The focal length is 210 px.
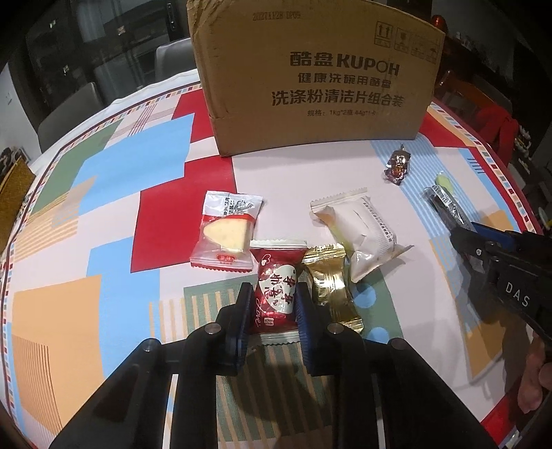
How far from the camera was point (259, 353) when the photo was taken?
11.0cm

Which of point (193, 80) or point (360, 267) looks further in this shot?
point (193, 80)

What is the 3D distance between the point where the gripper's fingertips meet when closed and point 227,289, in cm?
2.9

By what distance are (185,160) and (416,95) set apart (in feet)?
0.828

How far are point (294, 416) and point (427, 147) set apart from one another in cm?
30.5

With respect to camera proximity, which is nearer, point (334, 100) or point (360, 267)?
point (360, 267)

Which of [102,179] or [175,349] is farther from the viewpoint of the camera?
[102,179]

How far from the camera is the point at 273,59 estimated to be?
0.115 meters

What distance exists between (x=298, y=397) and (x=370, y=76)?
9.54 inches

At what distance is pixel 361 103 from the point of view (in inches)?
6.14

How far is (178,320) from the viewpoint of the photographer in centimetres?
12.0

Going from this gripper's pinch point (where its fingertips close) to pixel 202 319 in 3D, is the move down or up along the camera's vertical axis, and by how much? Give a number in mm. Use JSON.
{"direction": "down", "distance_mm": 19}

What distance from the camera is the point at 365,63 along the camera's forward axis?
12.0 cm

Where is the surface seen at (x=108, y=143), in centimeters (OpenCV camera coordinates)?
(-28.5, -15.7, 25.8)

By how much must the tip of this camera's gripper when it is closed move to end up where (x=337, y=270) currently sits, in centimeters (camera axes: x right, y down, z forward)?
(3.9, -1.3, -0.9)

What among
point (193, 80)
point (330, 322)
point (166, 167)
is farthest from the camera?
point (193, 80)

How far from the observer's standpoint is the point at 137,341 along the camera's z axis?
0.111 meters

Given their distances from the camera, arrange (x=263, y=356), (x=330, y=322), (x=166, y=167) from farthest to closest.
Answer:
1. (x=166, y=167)
2. (x=263, y=356)
3. (x=330, y=322)

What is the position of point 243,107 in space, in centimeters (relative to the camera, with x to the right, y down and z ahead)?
(-2.4, -10.1, 14.7)

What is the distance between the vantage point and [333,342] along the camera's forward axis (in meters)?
0.069

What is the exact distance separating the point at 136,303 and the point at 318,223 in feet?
0.484

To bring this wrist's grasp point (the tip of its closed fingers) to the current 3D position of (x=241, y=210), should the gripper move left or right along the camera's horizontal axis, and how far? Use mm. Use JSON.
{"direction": "left", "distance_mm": 23}

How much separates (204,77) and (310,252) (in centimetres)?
14.6

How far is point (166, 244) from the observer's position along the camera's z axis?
5.86 inches

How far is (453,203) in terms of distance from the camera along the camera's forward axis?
0.138 metres

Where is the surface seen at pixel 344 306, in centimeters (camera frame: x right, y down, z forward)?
(4.1, 4.1, 11.3)

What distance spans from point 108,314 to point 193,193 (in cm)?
12.5
